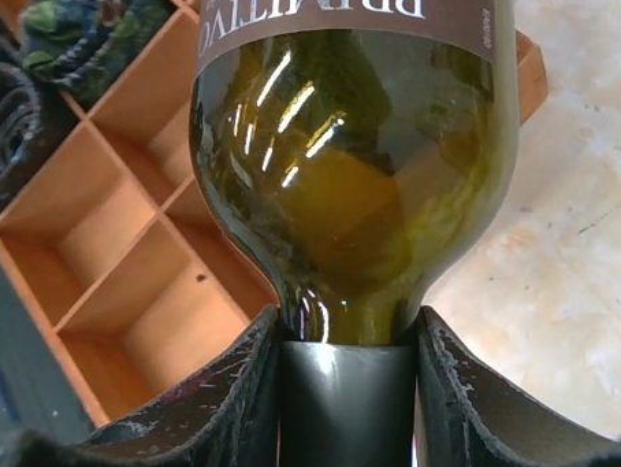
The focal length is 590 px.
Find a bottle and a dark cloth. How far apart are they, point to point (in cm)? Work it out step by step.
Bottle: pixel (354, 125), depth ~ 10.2 cm
Dark cloth: pixel (89, 18), depth ~ 32.3 cm
Offset across the image ~ 18.2 cm
Depth offset = 32.3 - 10.2 = 22.1 cm
Total distance = sqrt(offset across the image**2 + depth offset**2) = sqrt(18.2**2 + 22.1**2) = 28.6 cm
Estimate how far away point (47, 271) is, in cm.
33.9
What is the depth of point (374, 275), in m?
0.11
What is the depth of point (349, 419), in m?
0.10
